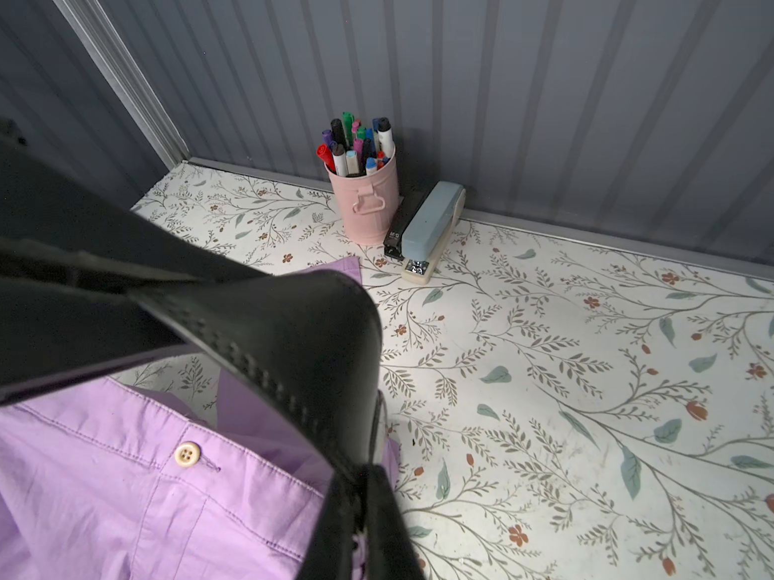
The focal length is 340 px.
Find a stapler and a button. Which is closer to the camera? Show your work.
Stapler: at (426, 235), depth ≈ 40.4 cm
Button: at (186, 453), depth ≈ 22.7 cm
Depths: 22.7 < 40.4
Closer: button
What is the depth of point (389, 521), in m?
0.07
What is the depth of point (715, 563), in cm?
25.6
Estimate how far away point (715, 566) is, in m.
0.26
